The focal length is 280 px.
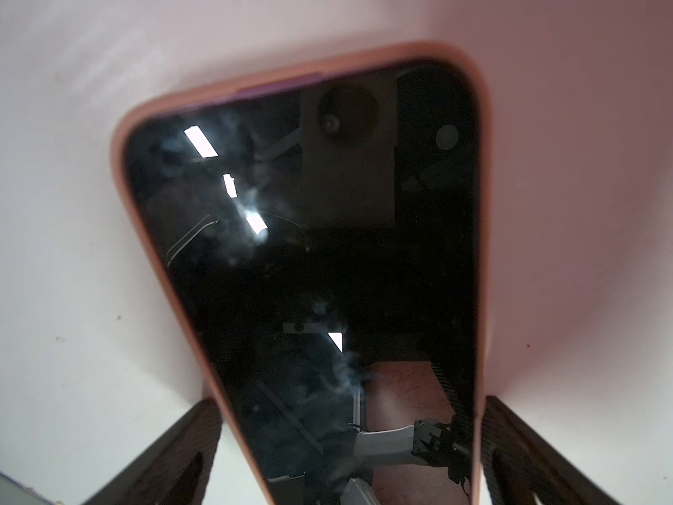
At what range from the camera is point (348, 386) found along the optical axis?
8.8 centimetres

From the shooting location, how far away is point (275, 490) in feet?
0.359

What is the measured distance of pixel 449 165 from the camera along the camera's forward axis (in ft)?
0.213

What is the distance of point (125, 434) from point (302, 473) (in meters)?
0.064

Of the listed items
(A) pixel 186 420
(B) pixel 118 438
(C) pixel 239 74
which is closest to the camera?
(C) pixel 239 74

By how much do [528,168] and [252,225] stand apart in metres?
0.069

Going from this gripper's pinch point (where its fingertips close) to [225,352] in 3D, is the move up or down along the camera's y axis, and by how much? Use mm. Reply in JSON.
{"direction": "up", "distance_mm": 22}

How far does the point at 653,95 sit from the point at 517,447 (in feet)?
0.273

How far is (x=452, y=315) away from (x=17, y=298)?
4.72 inches

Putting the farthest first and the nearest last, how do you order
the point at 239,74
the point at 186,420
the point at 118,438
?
1. the point at 118,438
2. the point at 186,420
3. the point at 239,74

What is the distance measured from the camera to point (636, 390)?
0.095 meters

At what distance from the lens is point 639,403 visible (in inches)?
3.83

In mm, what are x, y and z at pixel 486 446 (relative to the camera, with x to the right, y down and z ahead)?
(47, 56, 86)

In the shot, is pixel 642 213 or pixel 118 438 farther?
pixel 118 438

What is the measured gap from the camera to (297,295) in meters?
0.076

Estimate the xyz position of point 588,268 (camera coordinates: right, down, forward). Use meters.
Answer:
(0.071, 0.004, 0.076)

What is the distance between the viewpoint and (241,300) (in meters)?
0.079

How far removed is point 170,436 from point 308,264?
5.6 centimetres

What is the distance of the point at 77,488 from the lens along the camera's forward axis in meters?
0.116

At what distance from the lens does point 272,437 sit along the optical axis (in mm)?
97

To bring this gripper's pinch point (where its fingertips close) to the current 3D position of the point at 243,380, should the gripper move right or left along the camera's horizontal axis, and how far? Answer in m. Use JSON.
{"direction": "left", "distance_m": 0.032}

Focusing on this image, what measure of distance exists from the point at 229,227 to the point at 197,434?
0.190 feet

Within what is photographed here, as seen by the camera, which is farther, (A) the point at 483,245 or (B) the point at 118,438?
(B) the point at 118,438

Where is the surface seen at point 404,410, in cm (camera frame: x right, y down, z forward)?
(2.2, 4.8, 9.2)

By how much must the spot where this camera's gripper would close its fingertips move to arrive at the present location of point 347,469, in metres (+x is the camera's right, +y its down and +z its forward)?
(0.000, 0.023, 0.007)

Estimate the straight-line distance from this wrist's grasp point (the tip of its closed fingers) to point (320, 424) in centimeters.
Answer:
1.0
